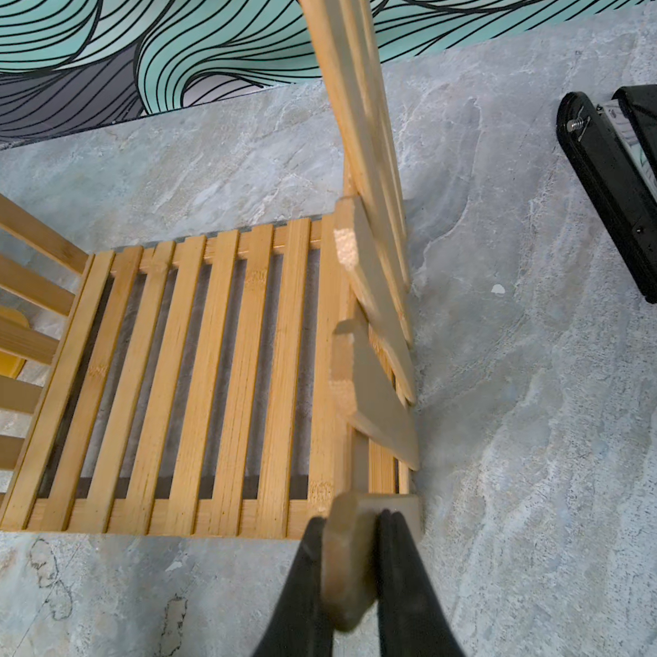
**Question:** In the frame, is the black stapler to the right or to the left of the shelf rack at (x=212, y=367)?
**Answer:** Right

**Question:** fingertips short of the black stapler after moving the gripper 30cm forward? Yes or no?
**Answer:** No

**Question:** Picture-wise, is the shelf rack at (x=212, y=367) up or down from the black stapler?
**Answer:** Down

